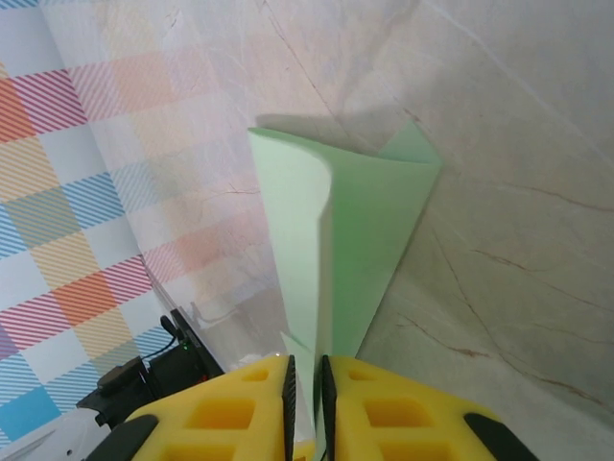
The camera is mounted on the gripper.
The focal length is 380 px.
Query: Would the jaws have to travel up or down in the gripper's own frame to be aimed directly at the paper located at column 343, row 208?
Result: up
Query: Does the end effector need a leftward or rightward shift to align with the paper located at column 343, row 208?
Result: right
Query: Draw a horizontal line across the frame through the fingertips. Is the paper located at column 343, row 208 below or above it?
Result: above
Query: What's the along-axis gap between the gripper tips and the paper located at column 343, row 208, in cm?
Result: about 3 cm
